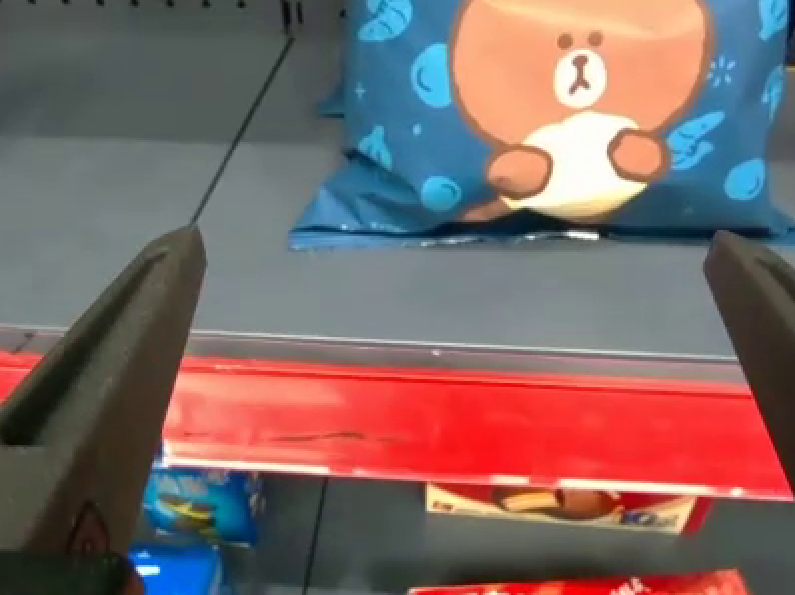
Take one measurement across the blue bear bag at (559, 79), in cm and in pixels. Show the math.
Physical span ≈ 16.6 cm
Opposite edges: (345, 79), (783, 79)
Span in pixels = 783 - 345 = 438 px
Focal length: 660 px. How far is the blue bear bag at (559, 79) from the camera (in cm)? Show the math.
Distance from the camera = focal length · physical span / span in pixels = 660 · 16.6 / 438 = 25.0 cm
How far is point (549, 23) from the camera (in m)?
0.235
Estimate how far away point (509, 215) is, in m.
0.277
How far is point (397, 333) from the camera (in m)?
0.235
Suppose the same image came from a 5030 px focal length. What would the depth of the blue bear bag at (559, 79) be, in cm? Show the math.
Distance from the camera = focal length · physical span / span in pixels = 5030 · 16.6 / 438 = 190.6 cm
